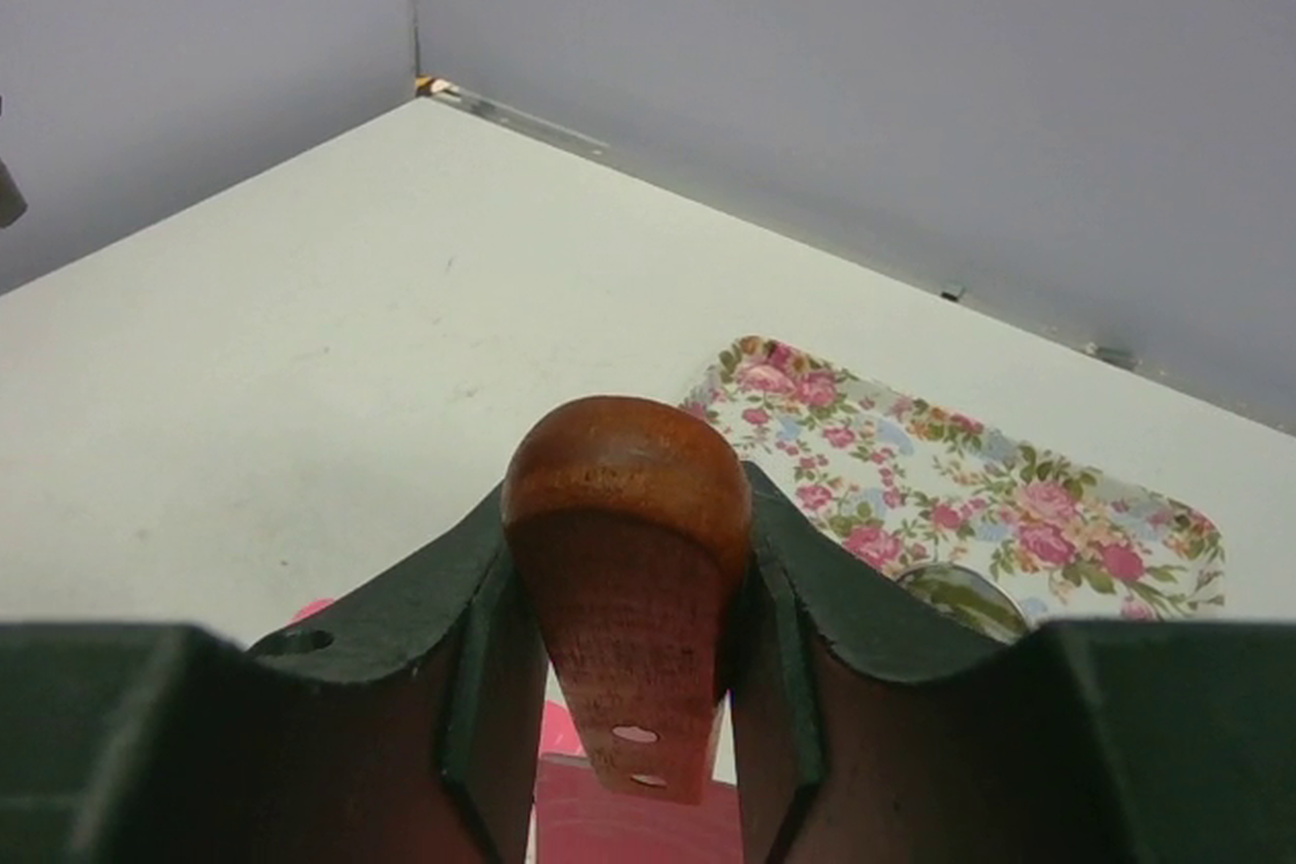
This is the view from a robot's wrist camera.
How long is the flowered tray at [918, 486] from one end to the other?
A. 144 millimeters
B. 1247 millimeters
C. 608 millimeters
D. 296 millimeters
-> D
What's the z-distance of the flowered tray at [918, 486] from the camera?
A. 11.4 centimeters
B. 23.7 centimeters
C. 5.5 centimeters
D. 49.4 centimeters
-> D
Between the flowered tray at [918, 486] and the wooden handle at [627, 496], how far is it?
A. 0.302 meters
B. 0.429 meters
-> B
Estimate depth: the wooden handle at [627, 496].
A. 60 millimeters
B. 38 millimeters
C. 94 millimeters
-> C
